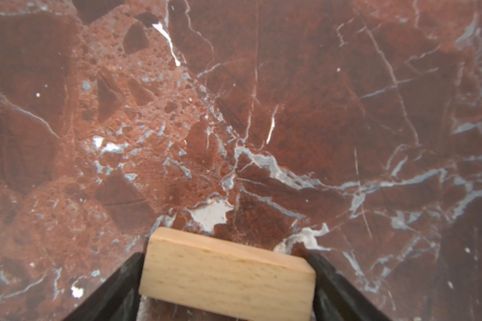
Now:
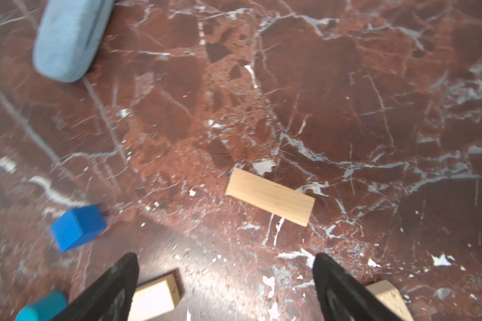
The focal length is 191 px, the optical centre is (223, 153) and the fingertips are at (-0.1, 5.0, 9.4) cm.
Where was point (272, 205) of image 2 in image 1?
[238, 303]
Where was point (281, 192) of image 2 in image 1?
[250, 271]
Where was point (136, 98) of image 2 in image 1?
out of view
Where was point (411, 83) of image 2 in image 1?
[430, 37]
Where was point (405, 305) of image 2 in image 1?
out of view
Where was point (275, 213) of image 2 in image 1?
[243, 317]
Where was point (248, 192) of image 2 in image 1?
[185, 285]
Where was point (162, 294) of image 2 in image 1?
out of view
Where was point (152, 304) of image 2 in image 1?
out of view
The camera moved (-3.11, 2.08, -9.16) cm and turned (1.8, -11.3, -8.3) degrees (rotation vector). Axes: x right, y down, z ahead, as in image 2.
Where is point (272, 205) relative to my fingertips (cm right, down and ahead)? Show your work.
Same point in image 1: (238, 303)
Lens distortion: small
Corrected for the turn = (238, 303) rotated by (-1.8, 11.3, 8.3) degrees = (254, 320)
Shift in y = 320 − 205 = 115 px
Pixels from centre = 320 − 153 = 167 px
Depth = (focal length × move down − pixels from centre × move ahead) / shift = (191 × 2.08 − 167 × (-9.16)) / 115 = (397.28 − (-1529.72)) / 115 = 1927 / 115 = 16.8 cm
Right of the camera ≈ 4.3 cm
Down from the camera ≈ 4.3 cm
Offset = (right, down, depth) − fingertips = (4.3, 4.3, 16.8) − (-0.1, 5.0, 9.4) = (4.4, -0.7, 7.4) cm
Is that point where the fingertips would close? no
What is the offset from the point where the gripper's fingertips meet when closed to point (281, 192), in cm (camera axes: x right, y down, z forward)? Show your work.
Same point in image 1: (250, 271)
Lens distortion: small
Corrected for the turn = (250, 271) rotated by (-1.8, 11.3, 8.3) degrees = (272, 290)
Shift in y = 290 − 192 = 98 px
Pixels from centre = 290 − 153 = 137 px
Depth = (focal length × move down − pixels from centre × move ahead) / shift = (191 × 2.08 − 137 × (-9.16)) / 98 = (397.28 − (-1254.92)) / 98 = 1652.2 / 98 = 16.9 cm
Right of the camera ≈ 5.1 cm
Down from the camera ≈ 3.2 cm
Offset = (right, down, depth) − fingertips = (5.1, 3.2, 16.9) − (-0.1, 5.0, 9.4) = (5.2, -1.8, 7.5) cm
Is that point where the fingertips would close? no
